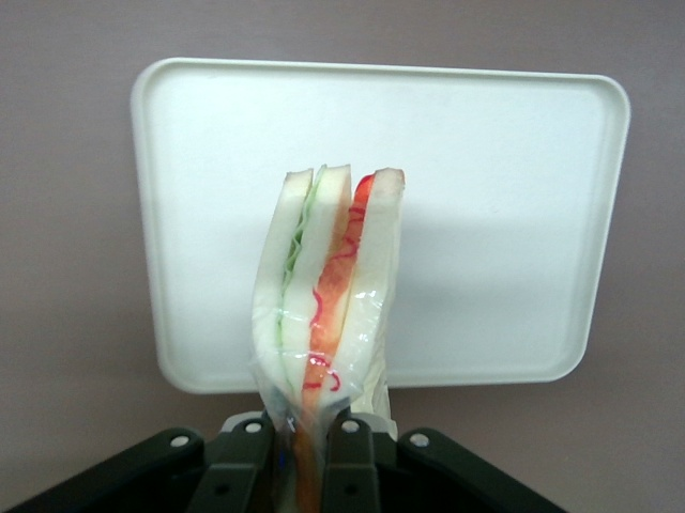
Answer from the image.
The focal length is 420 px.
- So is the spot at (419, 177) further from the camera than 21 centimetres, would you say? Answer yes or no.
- yes
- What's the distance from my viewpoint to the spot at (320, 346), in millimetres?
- 129 millimetres
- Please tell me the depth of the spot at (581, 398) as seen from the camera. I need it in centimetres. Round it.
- 41 centimetres
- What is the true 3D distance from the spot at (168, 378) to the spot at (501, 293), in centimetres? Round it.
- 30 centimetres
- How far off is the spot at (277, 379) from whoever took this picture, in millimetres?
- 128 millimetres
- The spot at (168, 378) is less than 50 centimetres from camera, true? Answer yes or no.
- yes
